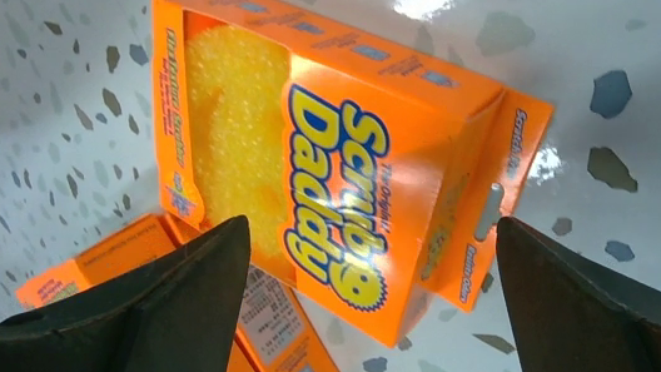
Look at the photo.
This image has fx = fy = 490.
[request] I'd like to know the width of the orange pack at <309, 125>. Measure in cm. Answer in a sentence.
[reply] The width across the orange pack at <309, 125> works out to 13.6 cm.
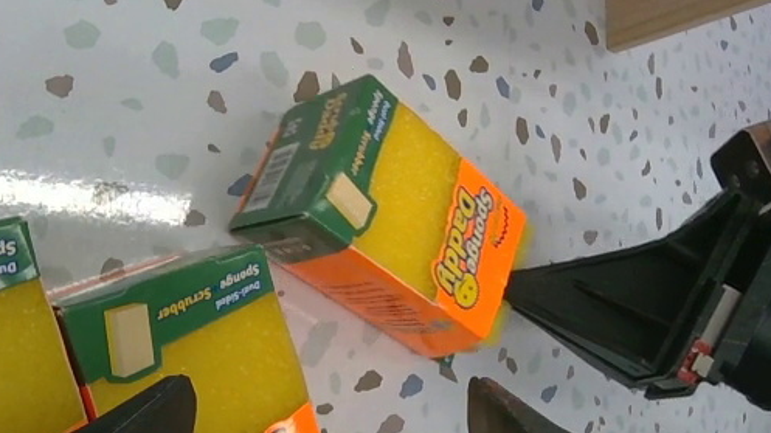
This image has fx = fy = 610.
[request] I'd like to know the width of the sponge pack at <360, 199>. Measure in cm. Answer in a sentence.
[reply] The width across the sponge pack at <360, 199> works out to 9.0 cm.
